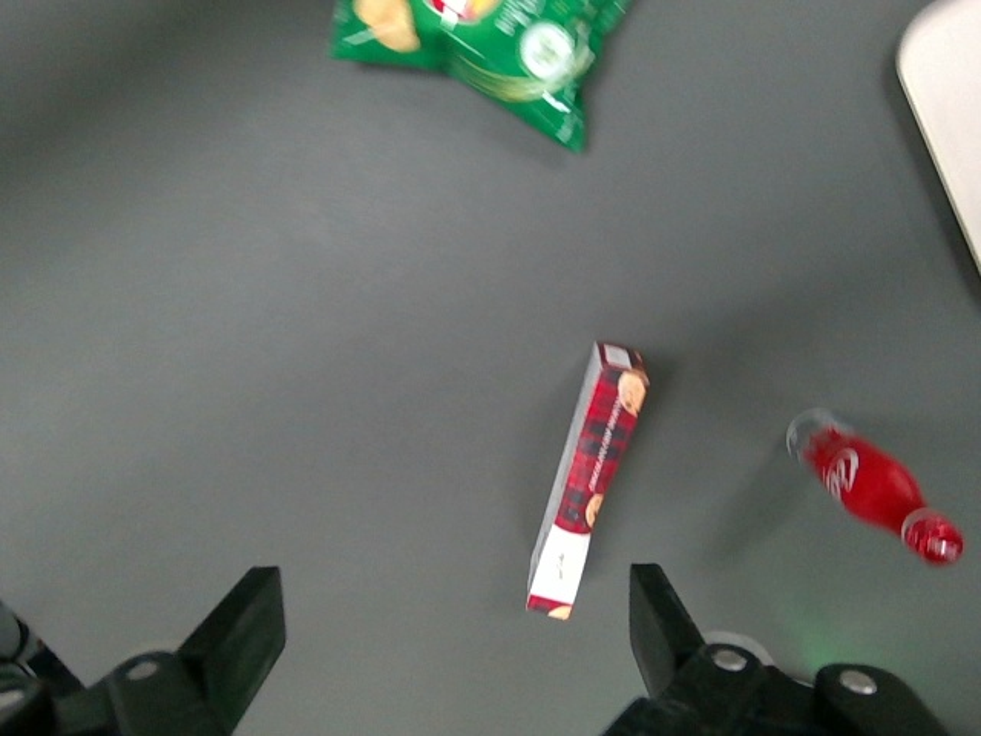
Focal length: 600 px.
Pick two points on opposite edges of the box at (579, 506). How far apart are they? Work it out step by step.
Physical span ≈ 24.7 cm
Opposite edges: (548, 616), (625, 349)
Span in pixels = √((625 - 548)² + (616 - 349)²) = 278 px
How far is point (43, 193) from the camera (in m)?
0.544
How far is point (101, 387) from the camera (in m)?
0.595
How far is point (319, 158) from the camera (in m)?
0.518
